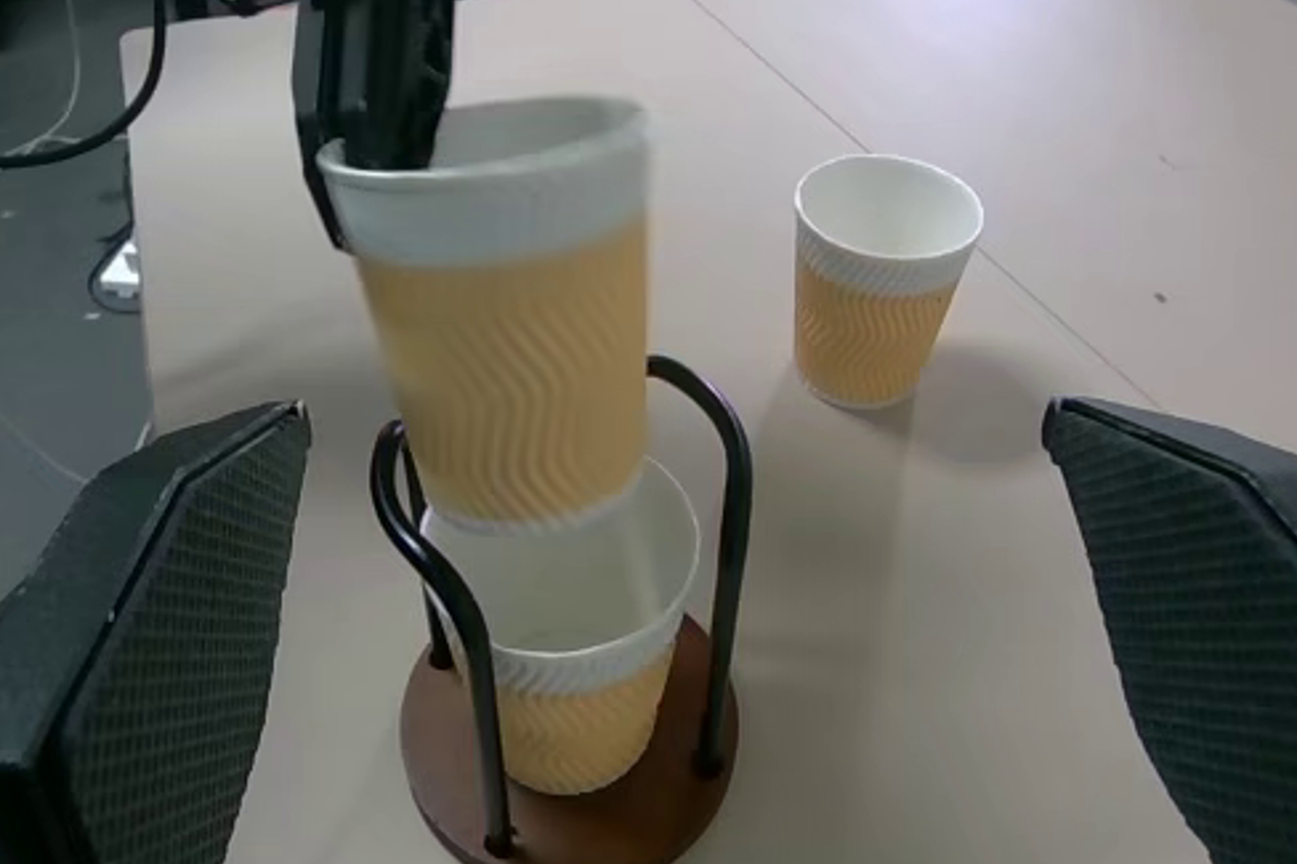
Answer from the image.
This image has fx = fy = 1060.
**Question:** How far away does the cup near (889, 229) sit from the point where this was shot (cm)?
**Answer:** about 42.9 cm

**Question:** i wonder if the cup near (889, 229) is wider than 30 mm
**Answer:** yes

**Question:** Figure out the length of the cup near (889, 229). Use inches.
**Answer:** about 3.9 in

